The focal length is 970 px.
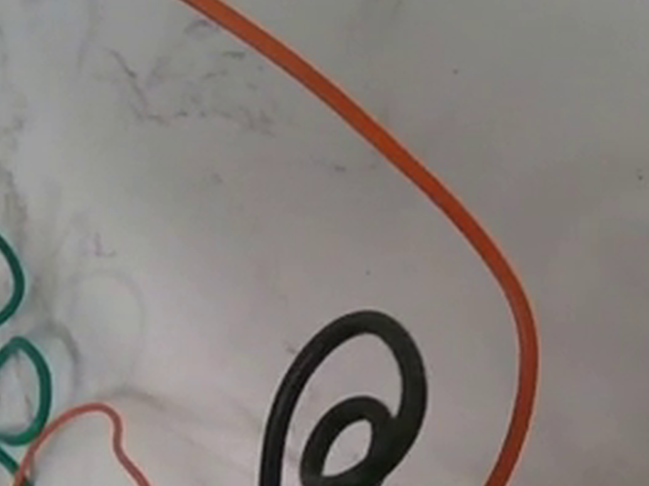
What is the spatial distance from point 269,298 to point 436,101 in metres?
0.053

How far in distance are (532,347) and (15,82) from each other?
218 millimetres

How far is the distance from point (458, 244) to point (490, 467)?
41 mm

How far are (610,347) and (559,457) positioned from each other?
0.061ft

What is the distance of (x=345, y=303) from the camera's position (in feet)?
0.614

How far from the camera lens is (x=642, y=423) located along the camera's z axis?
13.7cm

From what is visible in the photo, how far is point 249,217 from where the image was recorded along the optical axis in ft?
0.707

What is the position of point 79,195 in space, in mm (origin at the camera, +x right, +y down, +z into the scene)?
(-65, -12, 269)

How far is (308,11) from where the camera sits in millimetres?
223

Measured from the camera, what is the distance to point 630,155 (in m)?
0.153

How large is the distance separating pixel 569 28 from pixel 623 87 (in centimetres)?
1.7

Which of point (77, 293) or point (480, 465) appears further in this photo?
point (77, 293)

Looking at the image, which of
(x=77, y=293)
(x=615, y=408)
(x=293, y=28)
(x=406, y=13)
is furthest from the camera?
(x=77, y=293)

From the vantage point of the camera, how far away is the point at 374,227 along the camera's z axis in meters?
0.188

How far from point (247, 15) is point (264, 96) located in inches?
0.99

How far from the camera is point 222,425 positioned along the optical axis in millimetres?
201

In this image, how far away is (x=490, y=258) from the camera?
0.545 feet

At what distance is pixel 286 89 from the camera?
8.65 inches

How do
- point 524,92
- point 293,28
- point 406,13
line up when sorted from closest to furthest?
point 524,92 < point 406,13 < point 293,28

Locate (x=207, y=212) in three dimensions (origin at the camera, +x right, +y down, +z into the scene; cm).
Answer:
(-2.6, -0.6, 22.7)

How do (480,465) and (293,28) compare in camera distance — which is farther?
(293,28)

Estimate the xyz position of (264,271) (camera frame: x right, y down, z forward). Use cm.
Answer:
(-1.2, 0.6, 20.7)
